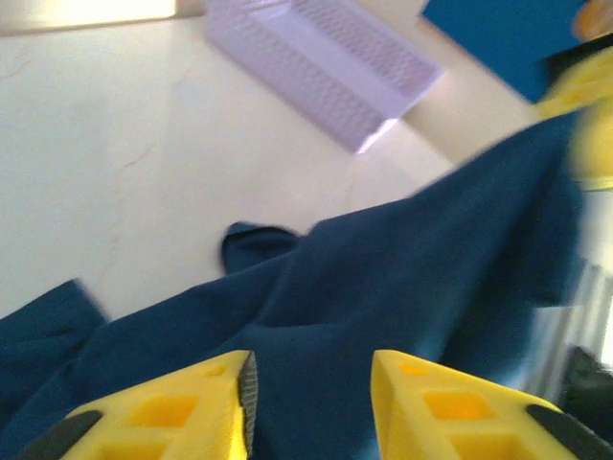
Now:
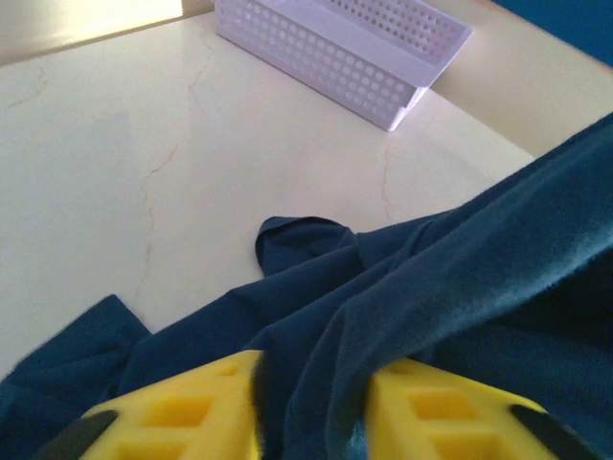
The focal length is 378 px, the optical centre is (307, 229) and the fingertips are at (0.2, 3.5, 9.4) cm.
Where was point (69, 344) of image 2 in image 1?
[25, 324]
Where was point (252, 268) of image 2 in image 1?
[215, 267]
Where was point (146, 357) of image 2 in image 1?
[104, 342]
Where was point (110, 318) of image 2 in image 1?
[69, 303]
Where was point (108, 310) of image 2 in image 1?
[68, 294]
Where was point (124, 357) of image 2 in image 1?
[81, 341]
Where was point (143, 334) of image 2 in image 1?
[102, 320]
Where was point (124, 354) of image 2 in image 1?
[82, 337]
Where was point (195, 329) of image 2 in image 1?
[157, 319]
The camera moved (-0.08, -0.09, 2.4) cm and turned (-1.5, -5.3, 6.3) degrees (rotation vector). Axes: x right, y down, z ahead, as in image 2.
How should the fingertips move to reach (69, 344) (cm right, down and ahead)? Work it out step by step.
Same point in image 1: (25, 324)
Lens distortion: small
Corrected for the turn = (25, 324) rotated by (1.5, 5.3, -6.3) degrees = (88, 335)
Parallax in x = 88 − 69 = 19 px
Pixels from centre = 88 − 307 = -219 px
Depth = (focal length × move right − pixels from centre × move ahead) ÷ parallax = (378 × (-0.08) − (-219) × 2.4) ÷ 19 = (-30.24 − (-525.6)) ÷ 19 = 495.36 ÷ 19 = 26.1 cm
Right of the camera ≈ -16.6 cm
Down from the camera ≈ 8.0 cm
Offset = (right, down, depth) − fingertips = (-16.6, 8.0, 26.1) − (0.2, 3.5, 9.4) = (-16.8, 4.5, 16.7) cm
Would the fingertips close on that exact spot? no
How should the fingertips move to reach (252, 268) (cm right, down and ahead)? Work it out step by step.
Same point in image 1: (215, 267)
Lens distortion: small
Corrected for the turn = (215, 267) rotated by (1.5, 5.3, -6.3) degrees = (256, 264)
Parallax in x = 256 − 252 = 4 px, too small to triangulate
Estimated depth ≈ 34.9 cm
Right of the camera = (x − centre x) × depth ÷ focal length = (252 − 307) × 34.9 ÷ 378 = -5.1 cm
Down from the camera = (y − centre y) × depth ÷ focal length = (268 − 229) × 34.9 ÷ 378 = 3.6 cm
Offset = (right, down, depth) − fingertips = (-5.1, 3.6, 34.9) − (0.2, 3.5, 9.4) = (-5.3, 0.1, 25.5) cm
Would the fingertips close on that exact spot? no
